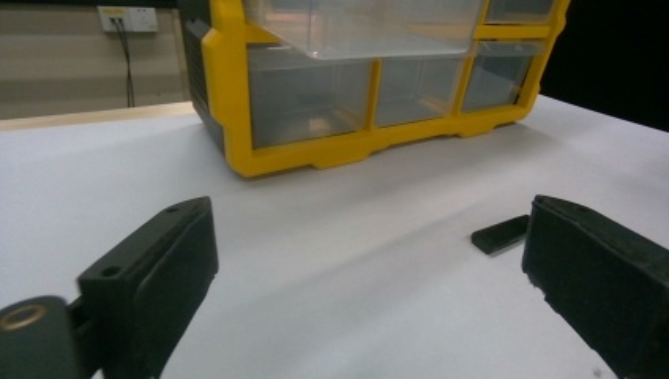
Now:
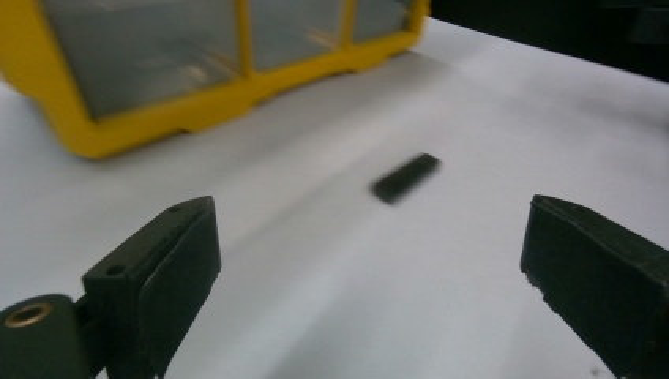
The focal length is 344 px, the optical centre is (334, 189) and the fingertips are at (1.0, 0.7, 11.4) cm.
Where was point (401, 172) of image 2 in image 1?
[502, 229]
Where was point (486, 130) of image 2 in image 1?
[594, 203]
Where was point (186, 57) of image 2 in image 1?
[320, 110]
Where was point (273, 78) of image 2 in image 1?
[390, 133]
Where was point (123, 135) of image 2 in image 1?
[270, 163]
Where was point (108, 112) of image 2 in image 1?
[262, 145]
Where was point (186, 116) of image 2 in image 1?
[318, 155]
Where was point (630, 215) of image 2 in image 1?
out of view
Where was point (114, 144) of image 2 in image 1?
[262, 169]
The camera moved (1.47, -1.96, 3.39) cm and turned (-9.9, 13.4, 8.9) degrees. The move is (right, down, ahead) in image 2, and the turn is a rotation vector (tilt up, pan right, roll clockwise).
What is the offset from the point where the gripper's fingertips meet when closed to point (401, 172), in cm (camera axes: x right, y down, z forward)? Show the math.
In image 1: (502, 229)
Lens distortion: small
Without the rotation = (502, 229) rotated by (9.9, -13.4, -8.9) degrees = (411, 150)
Shift in y = 150 - 172 = -22 px
Pixels from centre = 150 - 189 = -39 px
Depth = (focal length × move down - pixels from centre × move ahead) / shift = (344 × (-1.96) - (-39) × 3.39) / (-22) = (-674.24 - (-132.21)) / (-22) = -542.03 / (-22) = 24.6 cm
Right of the camera = (x - centre x) × depth / focal length = (401 - 334) × 24.6 / 344 = 4.8 cm
Down from the camera = (y - centre y) × depth / focal length = (172 - 189) × 24.6 / 344 = -1.2 cm
Offset = (right, down, depth) - fingertips = (4.8, -1.2, 24.6) - (1.0, 0.7, 11.4) = (3.8, -1.9, 13.2) cm
Would the fingertips close on that exact spot? no
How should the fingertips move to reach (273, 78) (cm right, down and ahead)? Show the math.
In image 1: (390, 133)
Lens distortion: small
Without the rotation = (390, 133) rotated by (9.9, -13.4, -8.9) degrees = (295, 68)
Shift in x = 295 - 273 = 22 px
Pixels from centre = 295 - 334 = -39 px
Depth = (focal length × move right - pixels from centre × move ahead) / shift = (344 × 1.47 - (-39) × 3.39) / 22 = (505.68 - (-132.21)) / 22 = 637.89 / 22 = 29.0 cm
Right of the camera ≈ -5.2 cm
Down from the camera ≈ -9.5 cm
Offset = (right, down, depth) - fingertips = (-5.2, -9.5, 29.0) - (1.0, 0.7, 11.4) = (-6.2, -10.2, 17.6) cm
Would the fingertips close on that exact spot? no
